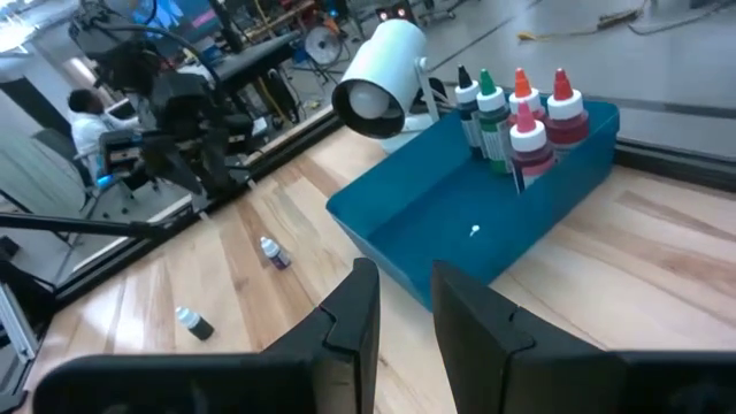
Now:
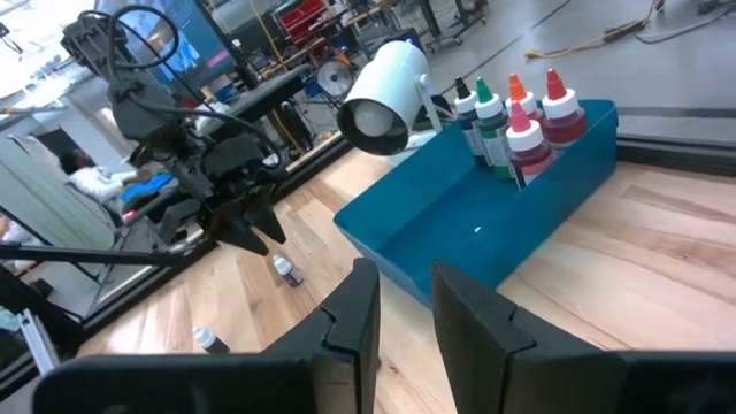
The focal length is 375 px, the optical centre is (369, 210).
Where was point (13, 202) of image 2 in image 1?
out of view
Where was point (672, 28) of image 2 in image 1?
[664, 20]
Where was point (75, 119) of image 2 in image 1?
[41, 67]
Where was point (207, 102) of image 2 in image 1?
[188, 63]
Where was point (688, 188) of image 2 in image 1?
[680, 198]
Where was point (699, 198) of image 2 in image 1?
[691, 209]
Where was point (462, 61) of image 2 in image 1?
[455, 37]
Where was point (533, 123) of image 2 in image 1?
[538, 124]
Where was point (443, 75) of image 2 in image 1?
[434, 49]
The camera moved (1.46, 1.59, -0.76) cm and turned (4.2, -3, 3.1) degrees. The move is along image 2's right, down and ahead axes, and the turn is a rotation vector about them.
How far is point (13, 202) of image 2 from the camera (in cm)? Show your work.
In image 1: out of view, so can't triangulate
Estimated depth ~ 353.0 cm
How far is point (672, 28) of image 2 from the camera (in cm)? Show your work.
In image 1: (664, 20)
Lens distortion: small
With the camera's turn undone = (664, 20) rotated by (-4.2, 3, -3.1) degrees = (675, 30)
Shift in x = 675 - 672 = 3 px, too small to triangulate
Estimated depth ~ 236.7 cm
